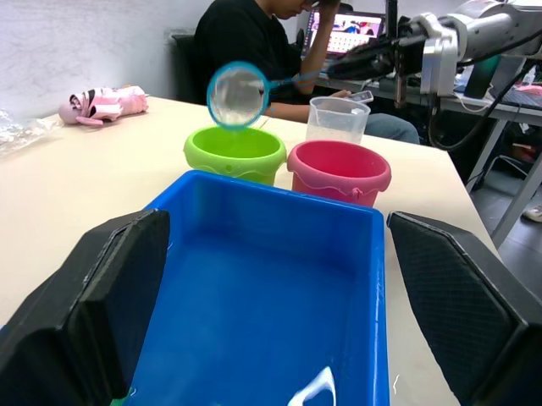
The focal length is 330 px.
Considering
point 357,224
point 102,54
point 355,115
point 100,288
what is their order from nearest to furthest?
1. point 100,288
2. point 357,224
3. point 355,115
4. point 102,54

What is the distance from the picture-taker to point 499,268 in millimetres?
64

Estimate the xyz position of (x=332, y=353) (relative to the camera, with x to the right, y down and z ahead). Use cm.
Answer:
(5.0, 11.6, 25.7)

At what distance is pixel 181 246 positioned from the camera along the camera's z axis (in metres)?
0.341

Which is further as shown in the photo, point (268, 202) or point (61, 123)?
point (61, 123)

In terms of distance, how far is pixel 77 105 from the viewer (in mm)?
632

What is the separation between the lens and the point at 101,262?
0.211 feet

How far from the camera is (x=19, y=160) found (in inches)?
21.19

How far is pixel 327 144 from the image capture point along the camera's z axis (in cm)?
44.4

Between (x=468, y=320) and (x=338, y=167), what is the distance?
1.318ft

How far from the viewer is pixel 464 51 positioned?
0.342 metres

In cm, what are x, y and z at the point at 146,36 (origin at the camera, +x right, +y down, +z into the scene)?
(-32.7, -45.3, 89.5)

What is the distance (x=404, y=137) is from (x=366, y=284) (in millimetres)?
773

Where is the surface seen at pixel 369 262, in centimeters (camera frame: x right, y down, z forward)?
(8.1, 4.7, 26.4)

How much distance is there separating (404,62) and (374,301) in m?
0.265

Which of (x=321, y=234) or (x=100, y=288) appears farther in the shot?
(x=321, y=234)

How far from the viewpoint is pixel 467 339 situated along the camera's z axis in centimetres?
6.5

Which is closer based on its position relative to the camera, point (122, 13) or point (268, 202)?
point (268, 202)

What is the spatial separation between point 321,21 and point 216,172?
0.917 meters

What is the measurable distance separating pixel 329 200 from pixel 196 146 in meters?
0.186

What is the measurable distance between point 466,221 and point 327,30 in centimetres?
85.6

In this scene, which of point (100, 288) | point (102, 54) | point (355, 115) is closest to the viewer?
point (100, 288)

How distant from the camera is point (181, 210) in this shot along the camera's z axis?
1.094 feet
